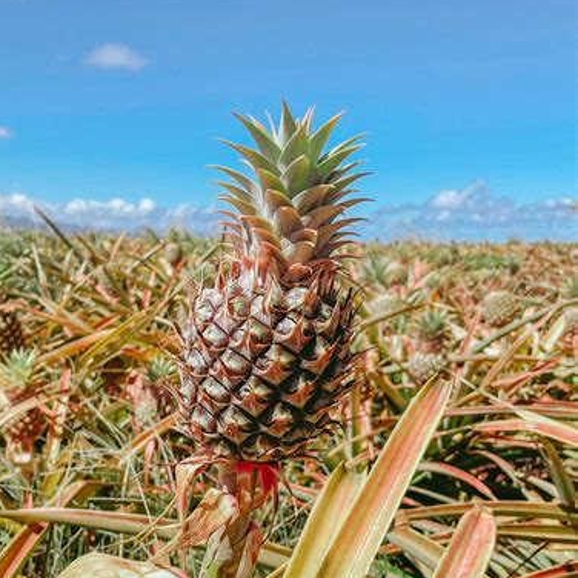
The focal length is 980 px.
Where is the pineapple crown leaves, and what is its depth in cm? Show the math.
Position in the image: (291, 192)
Opposite edges: (285, 272), (286, 105)
Size in the image = sqrt((286 - 285)^2 + (272 - 105)^2) = 167 px
Actual size: about 12.5 cm
Depth = focal length * actual size / size in the image = 980 * 12.5 / 167 = 73.4 cm
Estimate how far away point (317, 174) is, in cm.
73.8
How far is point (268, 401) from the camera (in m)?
0.682
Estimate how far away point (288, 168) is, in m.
0.724
